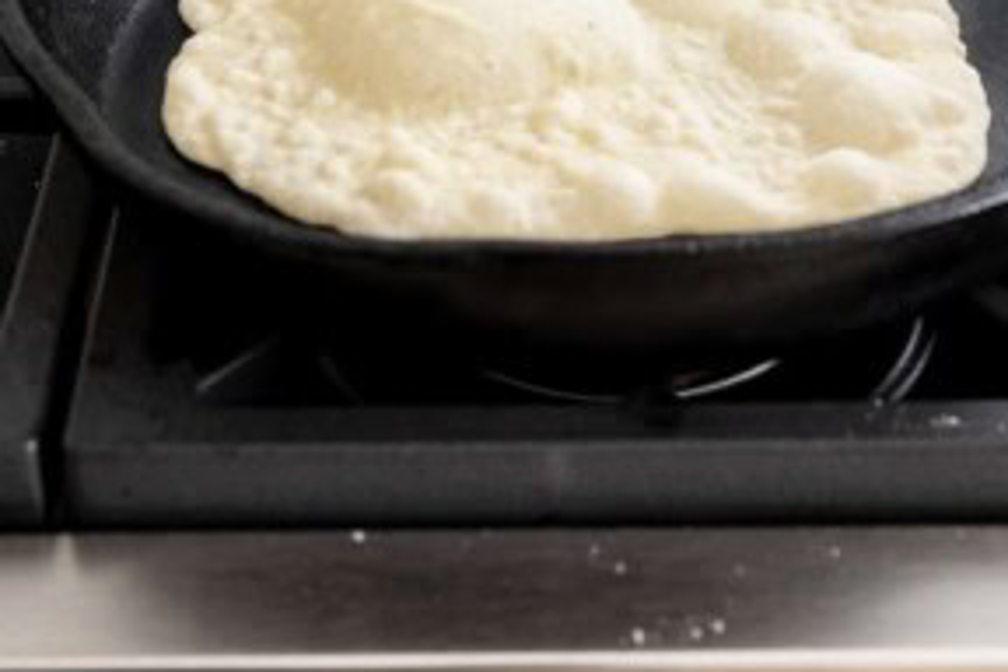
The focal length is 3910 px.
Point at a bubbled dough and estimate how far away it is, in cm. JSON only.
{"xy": [565, 71], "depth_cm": 109.0}
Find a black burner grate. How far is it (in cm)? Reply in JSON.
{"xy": [645, 456], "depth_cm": 100.0}
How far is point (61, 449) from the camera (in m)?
1.01
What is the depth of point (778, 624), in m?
0.98
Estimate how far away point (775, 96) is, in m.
1.10
